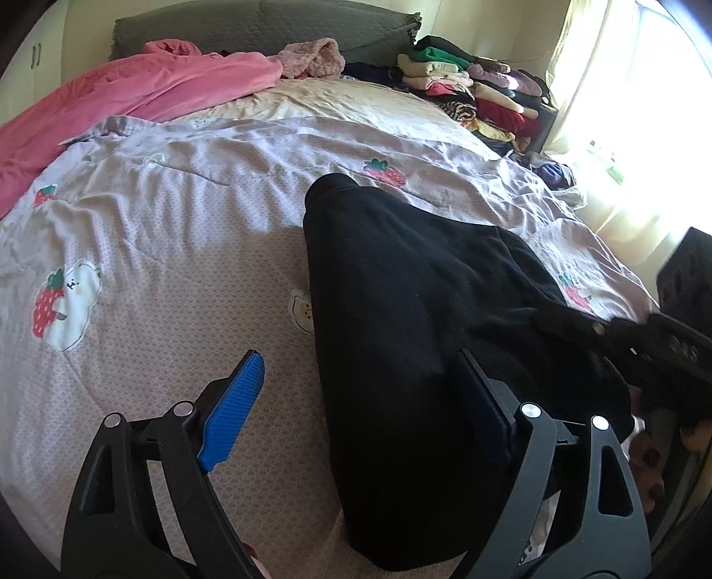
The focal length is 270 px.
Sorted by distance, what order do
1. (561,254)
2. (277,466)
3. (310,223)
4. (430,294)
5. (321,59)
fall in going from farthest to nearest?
(321,59) → (561,254) → (310,223) → (430,294) → (277,466)

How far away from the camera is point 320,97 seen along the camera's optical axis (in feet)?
2.416

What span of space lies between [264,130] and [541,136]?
181.2 centimetres

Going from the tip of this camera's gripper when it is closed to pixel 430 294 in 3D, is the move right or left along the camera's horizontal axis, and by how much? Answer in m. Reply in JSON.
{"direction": "right", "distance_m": 0.043}

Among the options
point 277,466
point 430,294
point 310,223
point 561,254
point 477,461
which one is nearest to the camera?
point 477,461

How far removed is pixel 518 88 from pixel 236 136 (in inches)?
71.20

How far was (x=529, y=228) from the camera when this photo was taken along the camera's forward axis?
0.328m

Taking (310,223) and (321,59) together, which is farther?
(321,59)

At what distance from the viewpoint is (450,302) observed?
152mm

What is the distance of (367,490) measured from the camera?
0.294 ft

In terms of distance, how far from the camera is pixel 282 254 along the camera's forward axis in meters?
0.211

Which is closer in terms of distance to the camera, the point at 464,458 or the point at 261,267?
the point at 464,458

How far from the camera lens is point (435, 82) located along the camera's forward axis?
118.9 cm

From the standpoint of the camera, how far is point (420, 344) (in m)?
0.128

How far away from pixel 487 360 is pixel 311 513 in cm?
12.0

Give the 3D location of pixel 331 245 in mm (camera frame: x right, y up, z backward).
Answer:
(-14, 23, -164)

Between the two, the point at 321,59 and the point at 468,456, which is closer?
the point at 468,456

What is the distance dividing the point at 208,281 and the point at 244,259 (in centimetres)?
3.4

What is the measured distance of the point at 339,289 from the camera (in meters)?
0.143

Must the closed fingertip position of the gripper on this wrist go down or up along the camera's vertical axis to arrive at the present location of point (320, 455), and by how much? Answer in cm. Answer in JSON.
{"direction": "down", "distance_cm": 5.5}

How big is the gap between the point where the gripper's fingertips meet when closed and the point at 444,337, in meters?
0.047

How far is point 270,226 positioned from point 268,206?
1.16 inches

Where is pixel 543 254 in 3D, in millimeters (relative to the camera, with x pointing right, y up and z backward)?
(246, 38, -297)

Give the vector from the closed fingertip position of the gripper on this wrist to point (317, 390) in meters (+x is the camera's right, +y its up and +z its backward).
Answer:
(-0.021, -0.026, -0.017)

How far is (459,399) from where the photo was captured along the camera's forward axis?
10.1 cm

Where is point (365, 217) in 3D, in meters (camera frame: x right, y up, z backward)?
(0.007, 0.046, -0.184)
